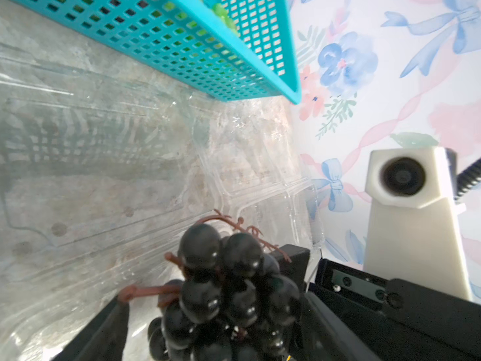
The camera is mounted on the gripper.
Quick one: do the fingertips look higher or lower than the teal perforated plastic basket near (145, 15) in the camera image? lower
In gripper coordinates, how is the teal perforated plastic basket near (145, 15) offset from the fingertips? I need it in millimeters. 46 mm to the left; 111 mm up; 110 mm forward
